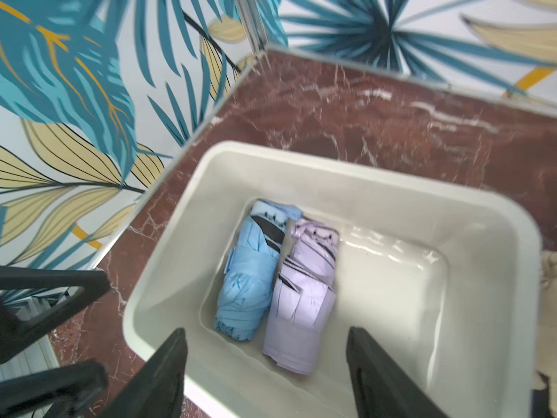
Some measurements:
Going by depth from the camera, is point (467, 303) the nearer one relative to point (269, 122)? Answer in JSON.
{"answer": true}
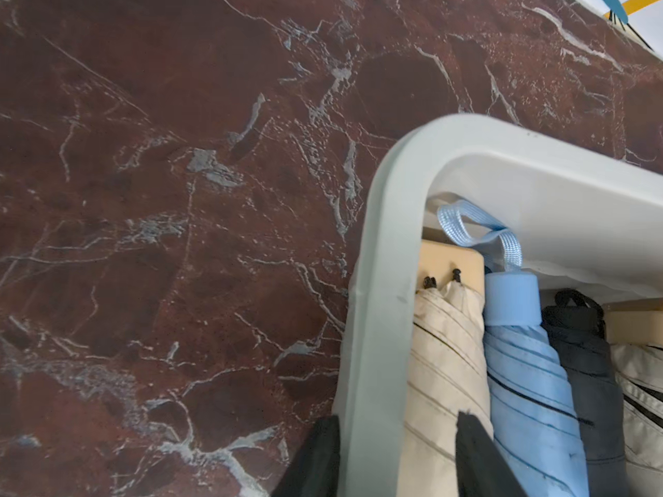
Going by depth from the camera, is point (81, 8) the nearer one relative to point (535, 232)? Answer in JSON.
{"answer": false}
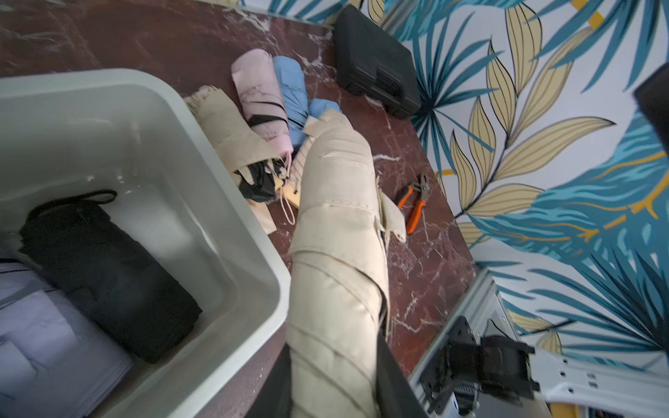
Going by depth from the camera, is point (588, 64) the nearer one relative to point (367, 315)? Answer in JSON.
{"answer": false}
